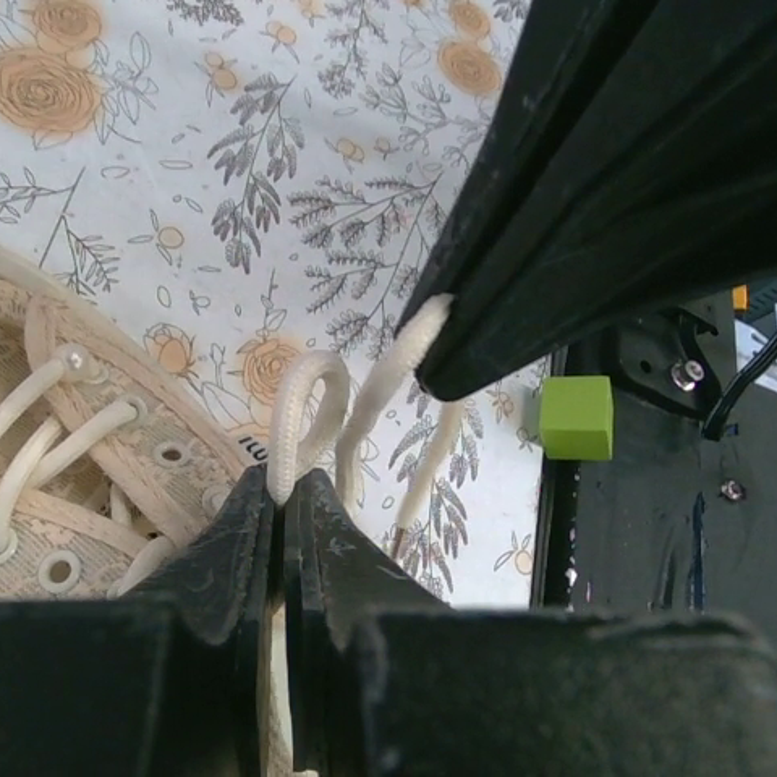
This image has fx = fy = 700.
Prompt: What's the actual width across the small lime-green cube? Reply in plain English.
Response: In reality, the small lime-green cube is 2.6 cm wide.

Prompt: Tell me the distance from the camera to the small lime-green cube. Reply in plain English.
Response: The small lime-green cube lies at roughly 27.6 cm from the camera.

